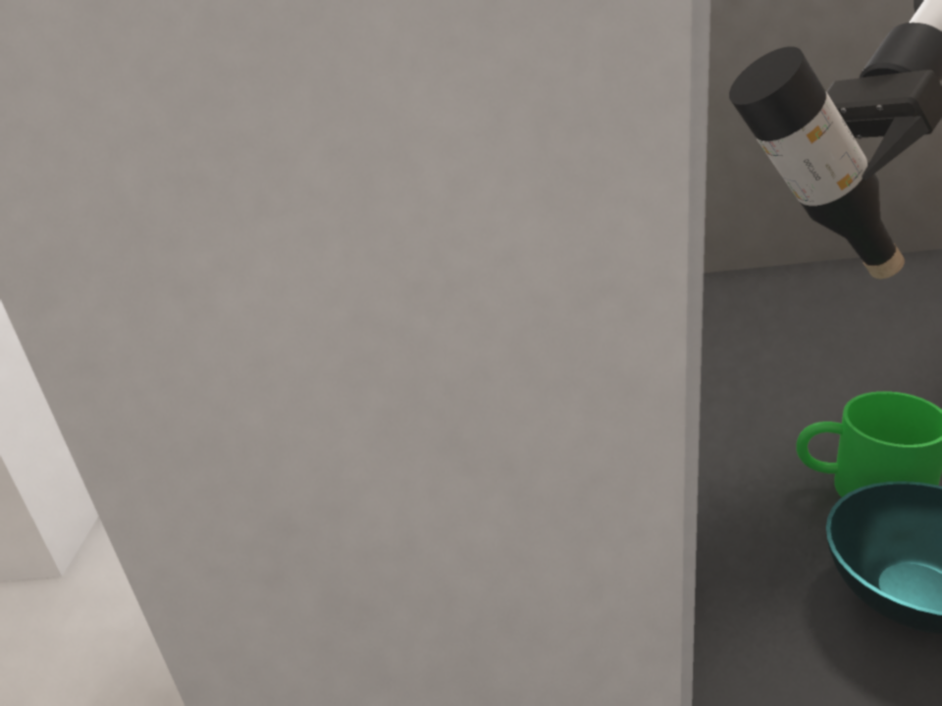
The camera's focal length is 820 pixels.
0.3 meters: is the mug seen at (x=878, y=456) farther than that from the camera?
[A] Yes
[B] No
A
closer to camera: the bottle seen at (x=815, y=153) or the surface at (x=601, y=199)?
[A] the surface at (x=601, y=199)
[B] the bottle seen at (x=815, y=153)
A
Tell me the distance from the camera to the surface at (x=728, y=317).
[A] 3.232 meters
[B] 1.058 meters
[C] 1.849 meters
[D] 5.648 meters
B
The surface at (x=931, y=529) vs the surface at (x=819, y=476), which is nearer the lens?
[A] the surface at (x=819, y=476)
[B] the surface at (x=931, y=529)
B
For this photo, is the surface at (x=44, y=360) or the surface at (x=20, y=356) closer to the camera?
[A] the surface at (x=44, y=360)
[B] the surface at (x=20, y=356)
A
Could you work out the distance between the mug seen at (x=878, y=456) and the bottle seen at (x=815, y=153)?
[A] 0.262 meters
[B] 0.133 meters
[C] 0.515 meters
A
